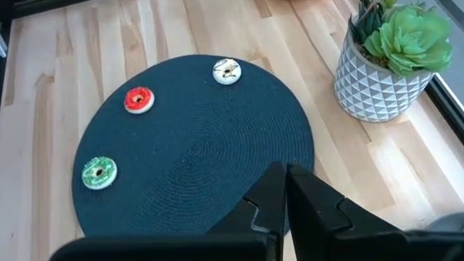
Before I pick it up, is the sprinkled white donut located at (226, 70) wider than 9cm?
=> No
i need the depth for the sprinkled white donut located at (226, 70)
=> Its depth is about 0.493m.
